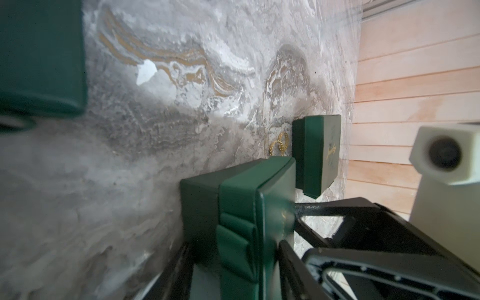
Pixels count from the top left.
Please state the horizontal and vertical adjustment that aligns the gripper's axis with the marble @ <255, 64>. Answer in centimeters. You'd move 1.7 cm right and 8.7 cm up.
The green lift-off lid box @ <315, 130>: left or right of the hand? Right for the green lift-off lid box @ <315, 130>.
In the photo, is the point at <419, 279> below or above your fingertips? The point at <419, 279> appears below the fingertips in the photo.
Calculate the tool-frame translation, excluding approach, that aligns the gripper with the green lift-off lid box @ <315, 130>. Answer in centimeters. It's 8.6 cm right and 2.7 cm up.
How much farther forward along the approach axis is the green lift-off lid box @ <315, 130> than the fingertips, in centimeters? The green lift-off lid box @ <315, 130>: 10.8 cm.
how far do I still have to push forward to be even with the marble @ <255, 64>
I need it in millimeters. Approximately 92 mm.
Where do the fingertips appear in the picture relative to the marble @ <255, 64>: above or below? In the picture, the fingertips are below the marble @ <255, 64>.
